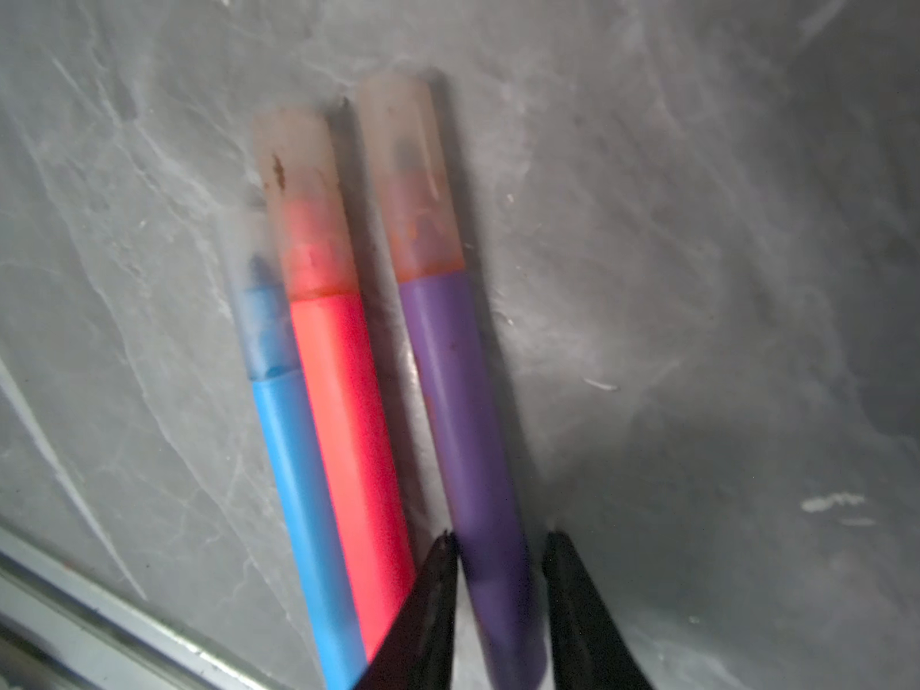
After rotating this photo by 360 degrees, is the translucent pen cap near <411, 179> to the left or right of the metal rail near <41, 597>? right
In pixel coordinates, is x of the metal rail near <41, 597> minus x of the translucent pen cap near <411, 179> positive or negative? negative
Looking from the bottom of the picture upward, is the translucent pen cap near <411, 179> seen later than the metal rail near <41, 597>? yes
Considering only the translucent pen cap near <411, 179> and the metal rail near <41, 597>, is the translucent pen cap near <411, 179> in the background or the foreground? the foreground
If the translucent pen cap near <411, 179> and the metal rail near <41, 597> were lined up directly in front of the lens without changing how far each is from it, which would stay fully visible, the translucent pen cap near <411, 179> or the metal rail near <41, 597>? the translucent pen cap
